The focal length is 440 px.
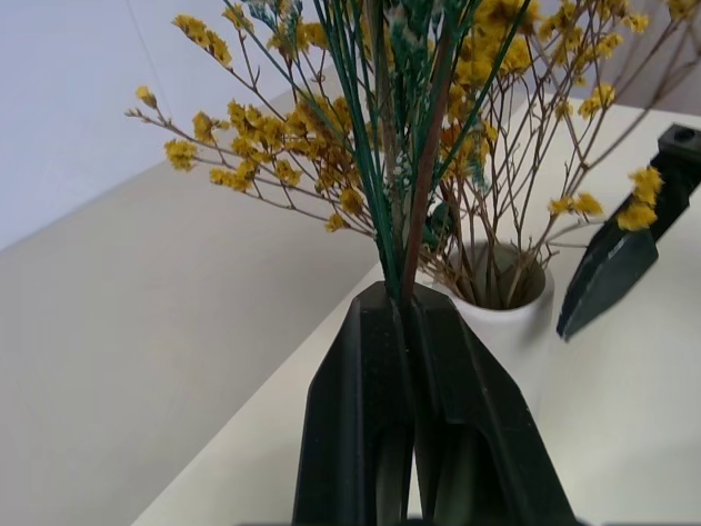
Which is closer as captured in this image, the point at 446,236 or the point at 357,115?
the point at 357,115

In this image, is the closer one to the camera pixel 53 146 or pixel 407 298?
pixel 407 298

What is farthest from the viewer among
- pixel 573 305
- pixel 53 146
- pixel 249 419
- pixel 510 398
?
pixel 53 146

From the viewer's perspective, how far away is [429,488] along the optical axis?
0.219 feet

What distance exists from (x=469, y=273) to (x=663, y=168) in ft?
0.307

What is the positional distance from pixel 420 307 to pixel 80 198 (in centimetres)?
58.4

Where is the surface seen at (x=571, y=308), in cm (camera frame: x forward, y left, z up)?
(16.7, -8.5, -1.8)

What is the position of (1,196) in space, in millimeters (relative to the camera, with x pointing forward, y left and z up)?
(474, 382, 73)

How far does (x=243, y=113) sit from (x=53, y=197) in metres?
0.465

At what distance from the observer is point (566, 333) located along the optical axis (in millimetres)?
169

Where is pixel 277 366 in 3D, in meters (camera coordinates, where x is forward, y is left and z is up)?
(0.354, 0.059, -0.084)

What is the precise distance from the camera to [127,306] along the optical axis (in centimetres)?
41.9

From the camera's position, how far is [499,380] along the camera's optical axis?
68 mm

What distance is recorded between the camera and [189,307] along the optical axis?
1.345 ft

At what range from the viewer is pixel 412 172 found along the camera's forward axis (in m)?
0.077

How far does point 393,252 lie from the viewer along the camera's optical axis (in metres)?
0.079

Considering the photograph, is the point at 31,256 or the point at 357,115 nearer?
the point at 357,115

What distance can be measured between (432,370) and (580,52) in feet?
0.510

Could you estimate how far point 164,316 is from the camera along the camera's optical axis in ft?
1.328

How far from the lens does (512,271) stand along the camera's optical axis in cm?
21.9

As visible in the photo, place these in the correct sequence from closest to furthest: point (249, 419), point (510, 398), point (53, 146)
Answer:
point (510, 398), point (249, 419), point (53, 146)

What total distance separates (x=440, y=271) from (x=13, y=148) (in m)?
0.499

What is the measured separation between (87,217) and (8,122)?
133mm
